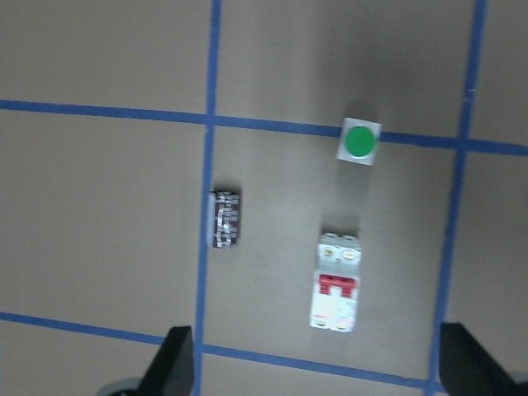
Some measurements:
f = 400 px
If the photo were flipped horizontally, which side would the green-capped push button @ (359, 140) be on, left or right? Left.
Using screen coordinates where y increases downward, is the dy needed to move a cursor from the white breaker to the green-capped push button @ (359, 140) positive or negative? Negative.
